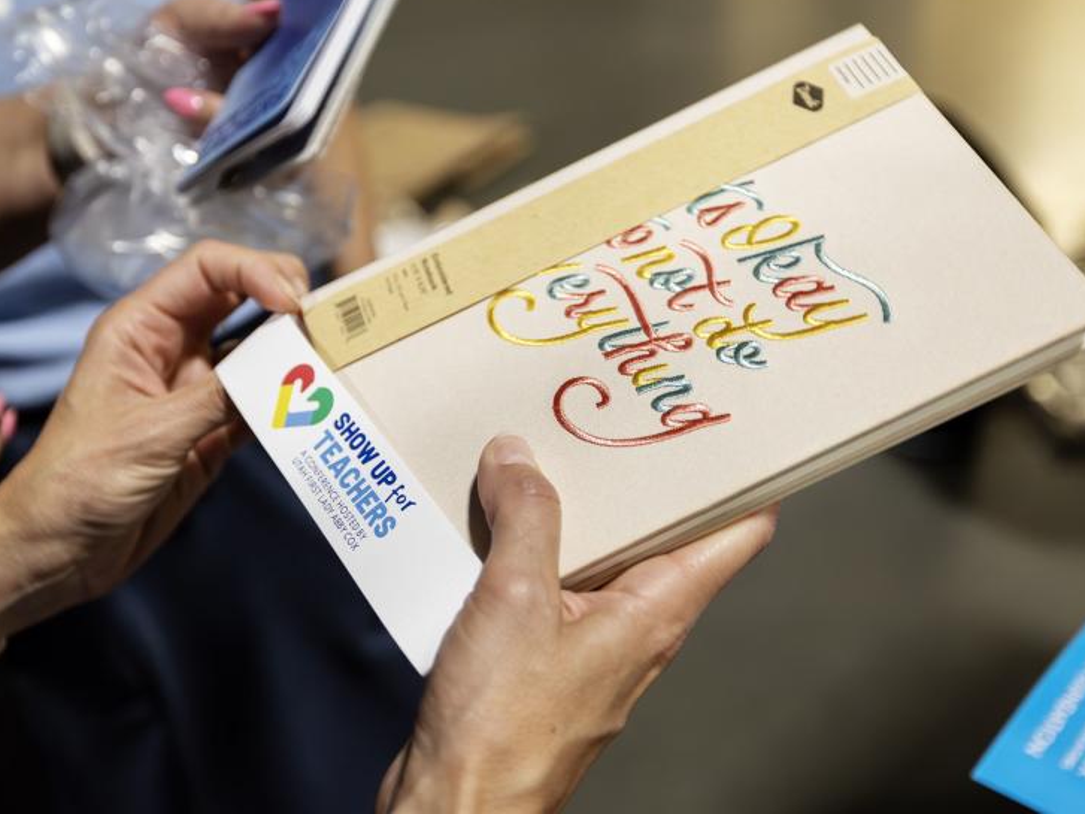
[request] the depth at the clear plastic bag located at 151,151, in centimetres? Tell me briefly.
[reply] Close to 62.7 cm.
